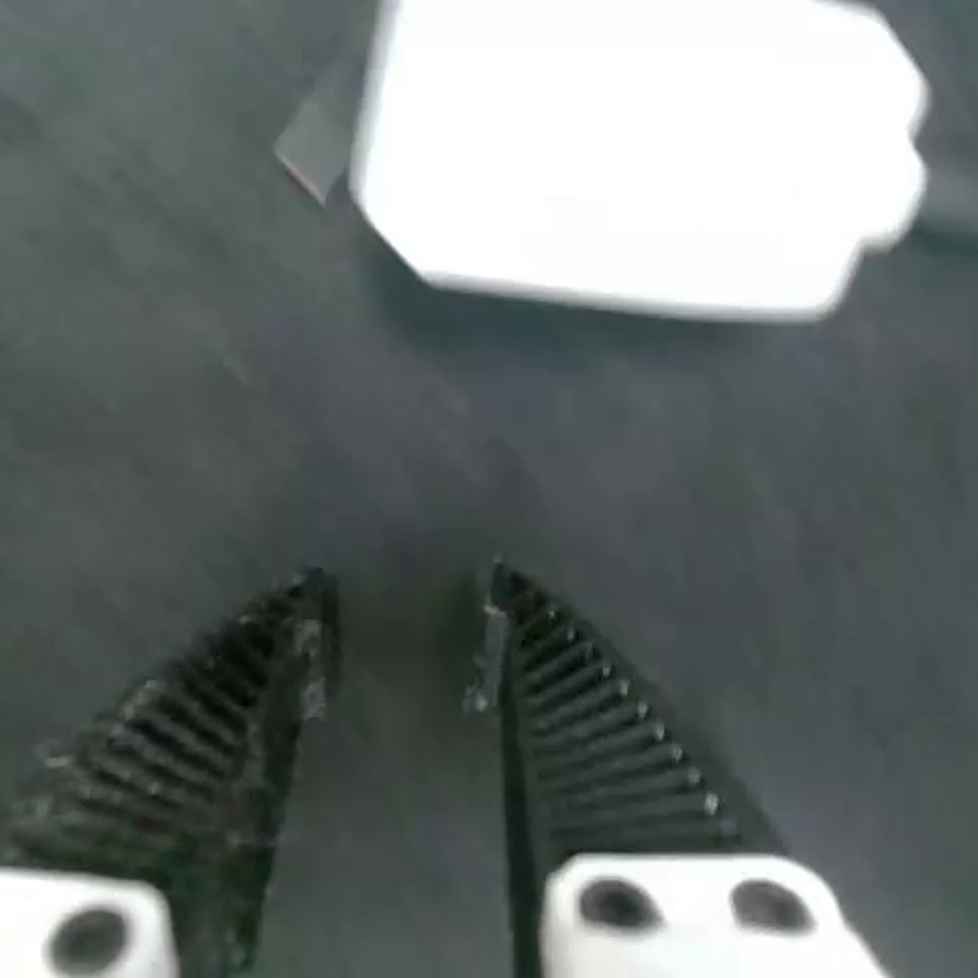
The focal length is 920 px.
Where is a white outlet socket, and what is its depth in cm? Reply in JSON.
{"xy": [640, 153], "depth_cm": 10.8}
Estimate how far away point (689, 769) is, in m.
0.090
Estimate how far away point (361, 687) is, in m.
0.143
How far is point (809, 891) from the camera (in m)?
0.075
